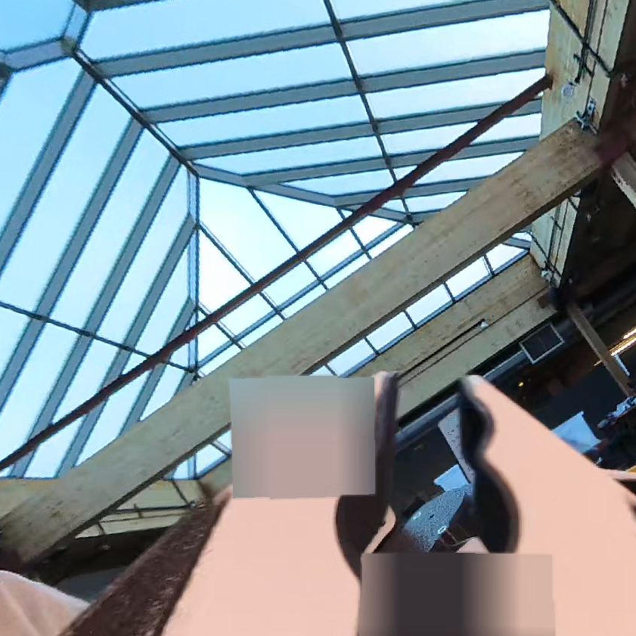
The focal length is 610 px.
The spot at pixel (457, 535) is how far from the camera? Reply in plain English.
The spot at pixel (457, 535) is at a depth of 26.2 cm.
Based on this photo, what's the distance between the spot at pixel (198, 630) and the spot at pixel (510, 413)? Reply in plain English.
A string stretched from the spot at pixel (198, 630) to the spot at pixel (510, 413) would measure 6.8 cm.
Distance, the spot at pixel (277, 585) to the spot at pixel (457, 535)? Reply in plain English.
distance from the spot at pixel (277, 585) to the spot at pixel (457, 535) is roughly 20.9 cm
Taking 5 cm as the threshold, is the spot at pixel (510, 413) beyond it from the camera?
Yes
